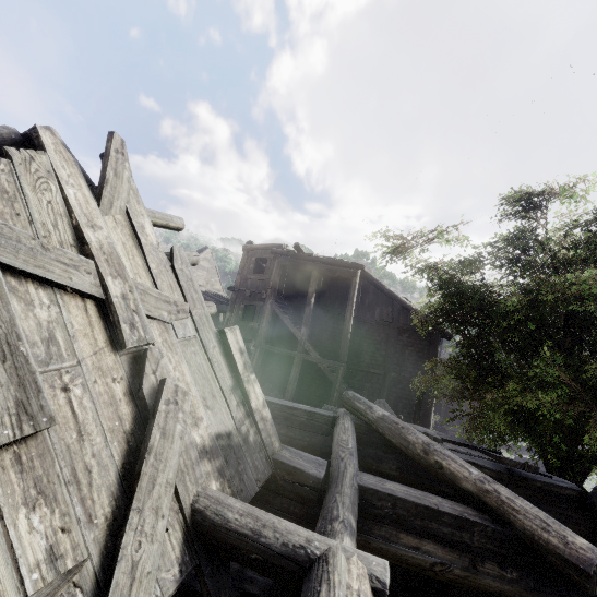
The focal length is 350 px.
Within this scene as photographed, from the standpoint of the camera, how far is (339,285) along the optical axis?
21619mm

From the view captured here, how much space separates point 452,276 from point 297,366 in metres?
10.2

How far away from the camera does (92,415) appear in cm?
282

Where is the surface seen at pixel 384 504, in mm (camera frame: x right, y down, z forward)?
(1100, 2639, 4492)

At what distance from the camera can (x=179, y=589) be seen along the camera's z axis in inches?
235

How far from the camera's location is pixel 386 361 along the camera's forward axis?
2037 centimetres

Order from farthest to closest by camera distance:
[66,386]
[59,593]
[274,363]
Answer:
[274,363]
[66,386]
[59,593]

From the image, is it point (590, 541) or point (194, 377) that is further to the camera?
point (590, 541)

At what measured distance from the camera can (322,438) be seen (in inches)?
275

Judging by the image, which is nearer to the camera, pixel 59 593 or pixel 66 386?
pixel 59 593

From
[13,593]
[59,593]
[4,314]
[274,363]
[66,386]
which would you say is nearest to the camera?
[13,593]

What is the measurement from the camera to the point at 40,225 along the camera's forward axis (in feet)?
10.3

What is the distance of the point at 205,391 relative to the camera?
13.5ft

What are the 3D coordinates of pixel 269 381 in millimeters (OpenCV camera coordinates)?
(-1803, 5077, 21314)

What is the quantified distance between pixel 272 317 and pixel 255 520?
17.5 metres

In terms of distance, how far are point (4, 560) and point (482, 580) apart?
4886mm

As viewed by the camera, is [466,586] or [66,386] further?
[466,586]

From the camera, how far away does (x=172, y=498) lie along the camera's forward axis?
307 centimetres

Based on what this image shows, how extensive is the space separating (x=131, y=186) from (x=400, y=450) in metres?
6.52

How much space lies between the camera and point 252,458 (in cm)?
431

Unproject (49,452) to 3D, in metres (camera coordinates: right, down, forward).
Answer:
(-1.75, 1.08, 2.44)

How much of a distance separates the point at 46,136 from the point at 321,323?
1856 cm

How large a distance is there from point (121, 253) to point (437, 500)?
5.01m
